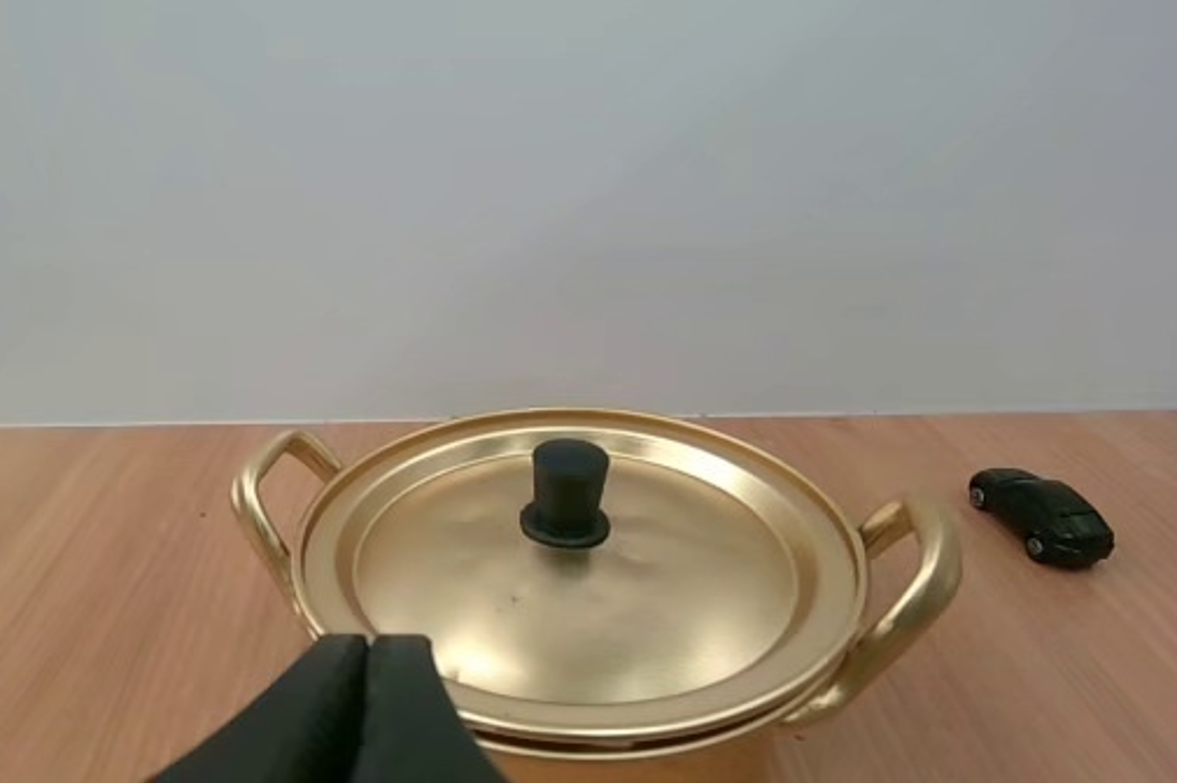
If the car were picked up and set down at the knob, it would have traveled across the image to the left.
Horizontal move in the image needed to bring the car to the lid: left.
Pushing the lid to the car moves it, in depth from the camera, farther
